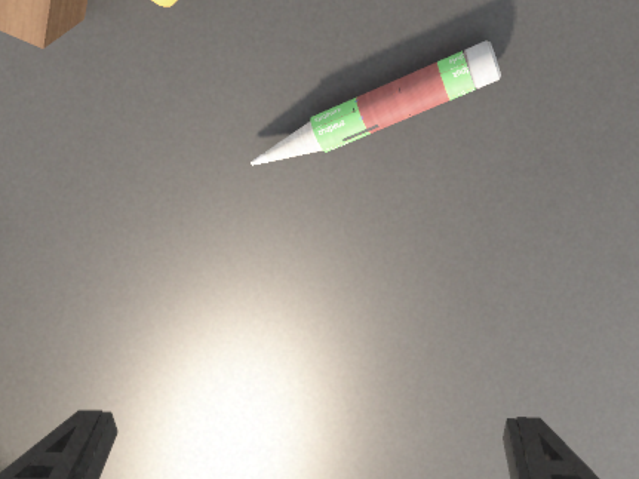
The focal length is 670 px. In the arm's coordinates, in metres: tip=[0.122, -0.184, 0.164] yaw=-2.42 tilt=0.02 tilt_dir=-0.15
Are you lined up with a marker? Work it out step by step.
Marker: at (390, 103)
Going straight down, the gripper lands at: (347, 113)
Gap right in the image ≈ 0.015 m
Gap up in the image ≈ 0.005 m
Image right, in the arm's axes = (cos(yaw), sin(yaw)) = (cos(-2.42), sin(-2.42)) = (-0.751, -0.661)
Image up, in the arm's axes = (-sin(yaw), cos(yaw)) = (0.661, -0.751)
Move = gap right * image right + gap up * image up = 0.015 * (-0.751, -0.661) + 0.005 * (0.661, -0.751) = (-0.008, -0.014) m
Goal = tip + move = (0.122, -0.184) + (-0.008, -0.014) = (0.114, -0.198) m
Length of the move = sqrt((-0.008)^2 + (-0.014)^2) = 0.016 m
Lined up (within 0.02 m)? 0.016 < 0.02, so yes
